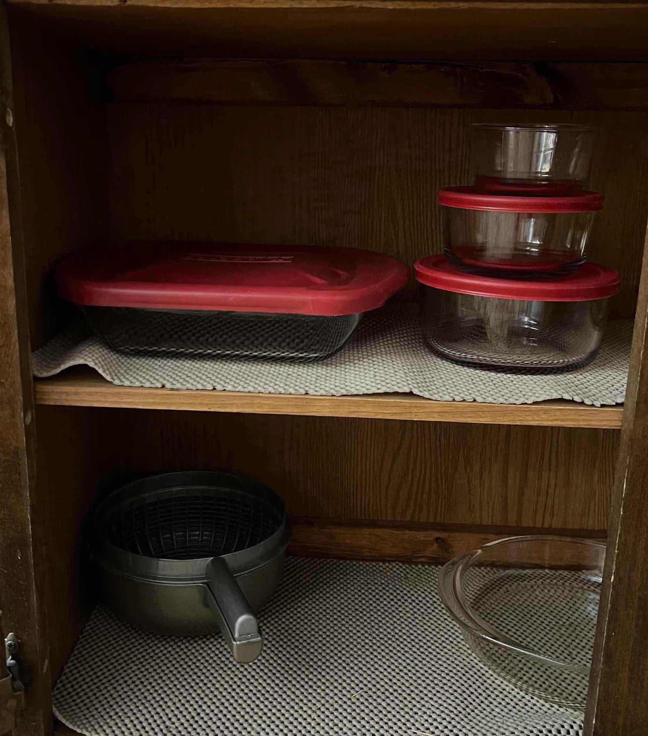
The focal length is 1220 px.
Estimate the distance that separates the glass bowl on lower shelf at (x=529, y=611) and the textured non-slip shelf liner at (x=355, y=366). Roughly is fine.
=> 371mm
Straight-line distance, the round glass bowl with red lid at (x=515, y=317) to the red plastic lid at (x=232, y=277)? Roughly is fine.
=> 257mm
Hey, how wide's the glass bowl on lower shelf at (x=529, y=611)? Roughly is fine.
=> 199mm
